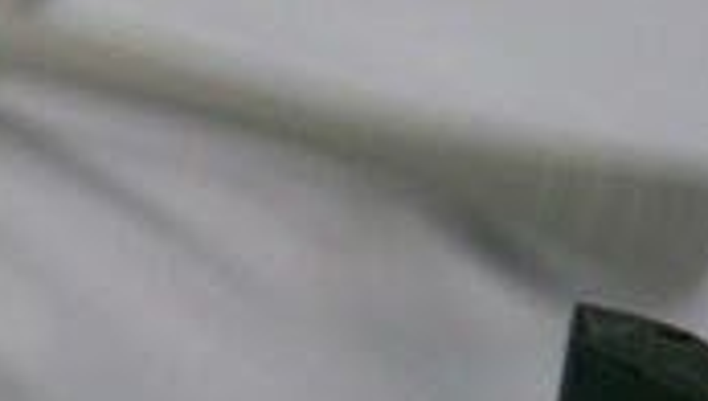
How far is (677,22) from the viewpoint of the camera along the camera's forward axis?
0.914ft

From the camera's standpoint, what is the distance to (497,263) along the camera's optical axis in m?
0.219

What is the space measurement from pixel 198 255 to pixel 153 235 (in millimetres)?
13

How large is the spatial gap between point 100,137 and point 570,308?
0.414 feet

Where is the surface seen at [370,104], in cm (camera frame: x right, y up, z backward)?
(0.3, 2.6, -25.1)

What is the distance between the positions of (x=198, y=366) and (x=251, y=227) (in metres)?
0.041

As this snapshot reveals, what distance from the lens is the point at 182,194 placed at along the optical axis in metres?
0.227

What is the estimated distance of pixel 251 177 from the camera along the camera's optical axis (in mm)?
232

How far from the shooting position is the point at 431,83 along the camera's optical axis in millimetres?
257

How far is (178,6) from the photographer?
0.274 meters

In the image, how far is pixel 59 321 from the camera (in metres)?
0.199

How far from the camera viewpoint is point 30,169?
229 millimetres

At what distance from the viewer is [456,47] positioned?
267 millimetres

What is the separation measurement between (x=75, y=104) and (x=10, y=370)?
0.087 m

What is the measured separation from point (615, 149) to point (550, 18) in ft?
0.169

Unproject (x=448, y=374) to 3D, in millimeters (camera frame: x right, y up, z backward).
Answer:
(19, -38, -199)

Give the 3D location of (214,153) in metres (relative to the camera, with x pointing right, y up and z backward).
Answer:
(-0.037, 0.013, -0.236)
